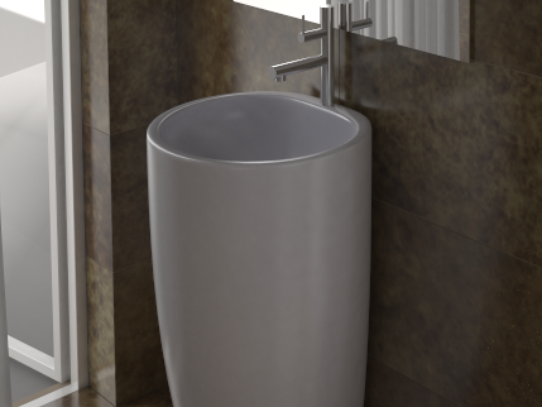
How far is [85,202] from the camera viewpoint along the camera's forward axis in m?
3.04

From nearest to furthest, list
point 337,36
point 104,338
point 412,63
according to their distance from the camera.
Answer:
point 412,63
point 337,36
point 104,338

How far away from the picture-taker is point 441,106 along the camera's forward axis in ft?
7.24

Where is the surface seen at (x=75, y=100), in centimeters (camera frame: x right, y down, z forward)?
(-51, -26, 293)

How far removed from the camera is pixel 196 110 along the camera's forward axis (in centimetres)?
247

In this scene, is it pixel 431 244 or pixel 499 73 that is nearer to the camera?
pixel 499 73

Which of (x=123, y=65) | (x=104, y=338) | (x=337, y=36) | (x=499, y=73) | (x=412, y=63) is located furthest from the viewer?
(x=104, y=338)

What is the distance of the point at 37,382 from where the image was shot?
332cm

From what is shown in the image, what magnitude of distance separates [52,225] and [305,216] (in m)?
1.13

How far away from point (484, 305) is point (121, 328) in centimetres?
114

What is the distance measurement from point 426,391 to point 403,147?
0.50m

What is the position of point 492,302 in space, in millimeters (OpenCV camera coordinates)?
(428, 187, 2245)

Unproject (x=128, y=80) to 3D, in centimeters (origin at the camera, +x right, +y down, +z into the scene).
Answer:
(-36, -30, 285)

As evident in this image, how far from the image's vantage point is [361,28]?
232cm

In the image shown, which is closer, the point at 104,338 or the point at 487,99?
the point at 487,99

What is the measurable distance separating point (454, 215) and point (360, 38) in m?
0.41

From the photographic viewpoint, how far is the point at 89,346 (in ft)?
10.5

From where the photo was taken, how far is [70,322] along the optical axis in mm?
3185

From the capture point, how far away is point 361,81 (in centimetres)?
237

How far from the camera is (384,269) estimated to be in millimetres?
2474

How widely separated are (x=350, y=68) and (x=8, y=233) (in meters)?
1.30

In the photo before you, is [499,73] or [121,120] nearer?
[499,73]

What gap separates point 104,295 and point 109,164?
1.17ft
